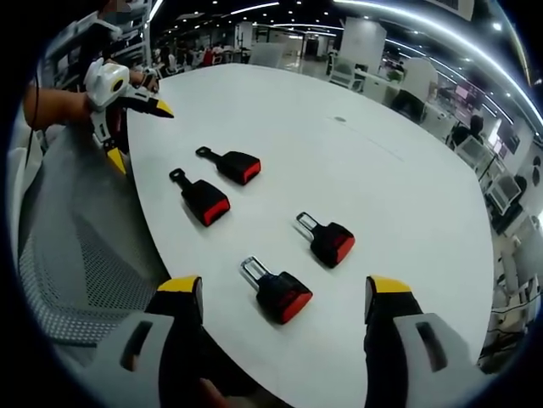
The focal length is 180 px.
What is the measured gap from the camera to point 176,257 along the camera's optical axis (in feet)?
0.70

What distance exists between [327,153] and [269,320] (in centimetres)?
37.1

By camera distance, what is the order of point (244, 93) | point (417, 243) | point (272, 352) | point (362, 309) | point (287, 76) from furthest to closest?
point (287, 76) > point (244, 93) > point (417, 243) > point (362, 309) > point (272, 352)

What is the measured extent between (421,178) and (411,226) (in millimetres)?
240

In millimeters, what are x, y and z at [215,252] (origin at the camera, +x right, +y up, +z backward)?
(-82, -63, -227)

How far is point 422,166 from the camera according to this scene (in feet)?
1.54

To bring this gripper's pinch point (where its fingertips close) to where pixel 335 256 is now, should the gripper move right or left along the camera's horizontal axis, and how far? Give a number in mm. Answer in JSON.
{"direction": "right", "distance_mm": 73}

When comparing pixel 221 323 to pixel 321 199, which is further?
pixel 321 199

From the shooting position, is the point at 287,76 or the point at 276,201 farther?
the point at 287,76

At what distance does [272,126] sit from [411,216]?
1.372 ft

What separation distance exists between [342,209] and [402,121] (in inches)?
36.46

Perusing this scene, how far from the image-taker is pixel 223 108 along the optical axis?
53.1 cm

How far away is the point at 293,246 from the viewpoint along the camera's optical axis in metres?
0.24

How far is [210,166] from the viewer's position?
34.1 centimetres

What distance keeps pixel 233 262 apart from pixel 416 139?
0.93m

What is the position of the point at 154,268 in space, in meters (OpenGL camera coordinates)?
(-0.168, -0.087, -0.197)

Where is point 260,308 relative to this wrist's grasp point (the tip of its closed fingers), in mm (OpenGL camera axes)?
(-22, -58, -60)

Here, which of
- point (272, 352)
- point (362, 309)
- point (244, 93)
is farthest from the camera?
point (244, 93)

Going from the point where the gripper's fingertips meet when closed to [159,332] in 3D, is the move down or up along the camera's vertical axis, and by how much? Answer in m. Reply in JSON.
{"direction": "up", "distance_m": 0.017}

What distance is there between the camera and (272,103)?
22.95 inches

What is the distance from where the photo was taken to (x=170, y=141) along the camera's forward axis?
399 mm

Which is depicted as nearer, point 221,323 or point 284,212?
point 221,323

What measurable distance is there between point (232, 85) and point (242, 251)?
84.3cm

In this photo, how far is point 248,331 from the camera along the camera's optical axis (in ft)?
0.54

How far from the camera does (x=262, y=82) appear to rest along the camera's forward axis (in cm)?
78.7

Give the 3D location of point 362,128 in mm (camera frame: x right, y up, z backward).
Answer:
(314, 278, -561)

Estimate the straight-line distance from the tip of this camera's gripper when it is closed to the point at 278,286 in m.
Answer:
0.07
